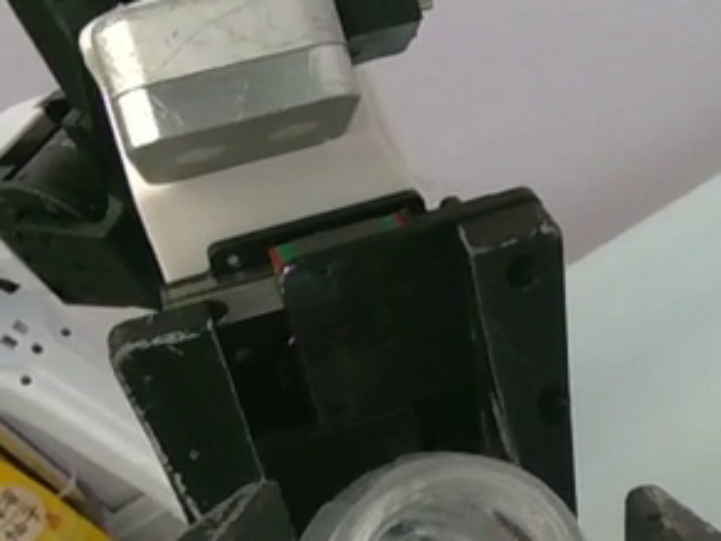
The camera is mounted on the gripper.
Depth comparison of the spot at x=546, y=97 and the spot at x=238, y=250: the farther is the spot at x=546, y=97.
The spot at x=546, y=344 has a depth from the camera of two hundred thirteen millimetres.
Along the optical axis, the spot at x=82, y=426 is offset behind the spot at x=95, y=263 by two hundred nine millimetres.
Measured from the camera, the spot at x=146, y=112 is one hundred seventy-four millimetres away.
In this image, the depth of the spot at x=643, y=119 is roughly eight hundred twenty-four millimetres.
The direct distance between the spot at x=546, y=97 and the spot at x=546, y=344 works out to six hundred seventeen millimetres.
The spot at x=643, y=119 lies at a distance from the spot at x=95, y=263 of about six hundred twelve millimetres.
